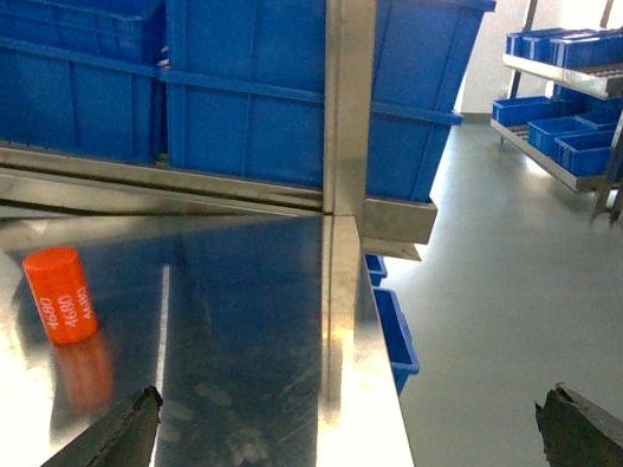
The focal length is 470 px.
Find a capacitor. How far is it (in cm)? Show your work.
Location: (62, 296)
Edges: (47, 249), (77, 341)
Size in pixels = √((77 - 47)² + (341 - 249)²) = 97 px
True size ≈ 9.2 cm
Distance from the camera = focal length · true size / size in pixels = 470 · 9.2 / 97 = 44.6 cm
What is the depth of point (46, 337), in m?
0.470
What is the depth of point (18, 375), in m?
0.419
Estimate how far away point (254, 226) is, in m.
0.717
